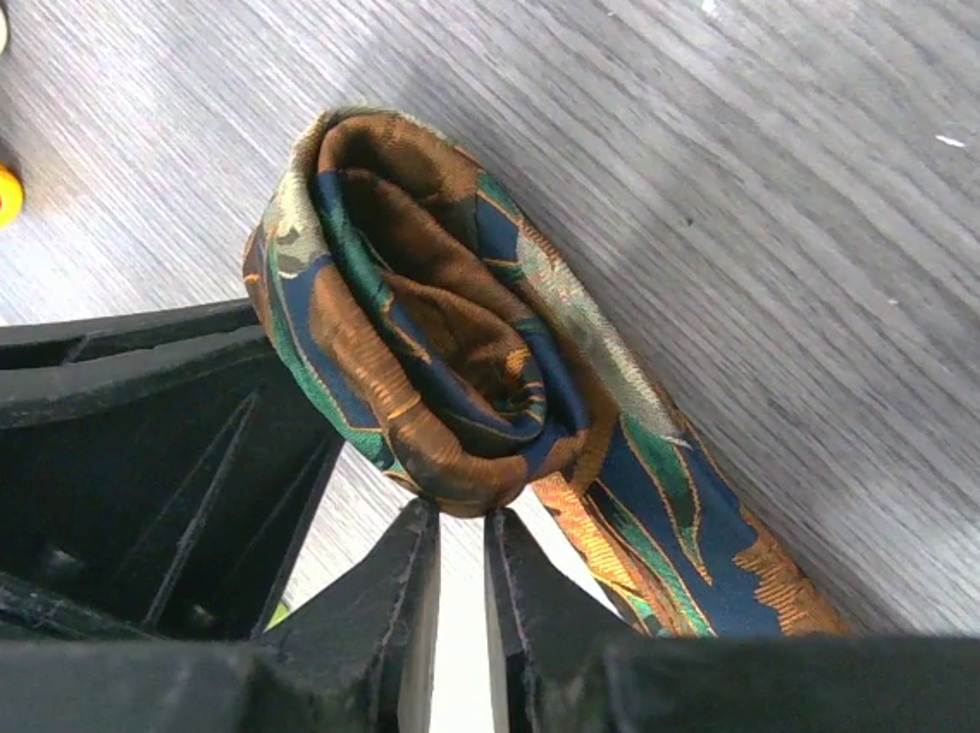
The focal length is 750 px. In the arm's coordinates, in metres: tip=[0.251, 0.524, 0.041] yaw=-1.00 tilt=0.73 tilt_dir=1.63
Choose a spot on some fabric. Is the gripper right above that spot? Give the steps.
Fabric: at (455, 353)
Spot straight below the gripper: (529, 458)
Offset right in the picture ≈ 0.001 m
Offset up in the picture ≈ 0.037 m
Picture right, in the arm's axes = (cos(yaw), sin(yaw)) = (cos(-1.00), sin(-1.00)) = (0.540, -0.841)
Picture up, in the arm's axes = (-sin(yaw), cos(yaw)) = (0.841, 0.540)
Move = offset right × picture right + offset up × picture up = 0.001 × (0.540, -0.841) + 0.037 × (0.841, 0.540) = (0.032, 0.019) m
New position = tip + move = (0.251, 0.524) + (0.032, 0.019) = (0.283, 0.543) m
Distance to move = √(0.032² + 0.019²) = 0.037 m
Lined up (within 0.02 m)? 0.037 ≥ 0.02, so no
